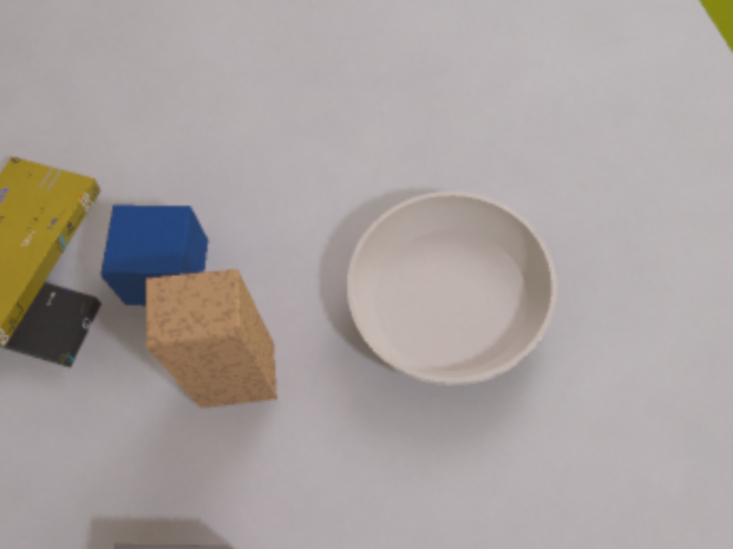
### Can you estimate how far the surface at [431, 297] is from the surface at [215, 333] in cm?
11.5 cm

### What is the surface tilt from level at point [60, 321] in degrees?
0 degrees

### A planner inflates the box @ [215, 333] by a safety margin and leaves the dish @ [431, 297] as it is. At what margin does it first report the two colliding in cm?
3.7 cm

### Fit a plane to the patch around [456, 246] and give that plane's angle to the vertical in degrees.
90 degrees

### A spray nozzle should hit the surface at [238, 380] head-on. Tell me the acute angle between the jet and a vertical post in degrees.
90 degrees

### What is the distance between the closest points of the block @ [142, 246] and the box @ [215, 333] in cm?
2.2 cm

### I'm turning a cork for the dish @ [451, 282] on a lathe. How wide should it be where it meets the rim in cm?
8.7 cm

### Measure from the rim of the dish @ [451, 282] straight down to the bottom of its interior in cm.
1.7 cm

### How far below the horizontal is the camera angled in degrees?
65 degrees

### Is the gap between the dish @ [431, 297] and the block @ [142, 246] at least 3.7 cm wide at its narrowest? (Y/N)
Y

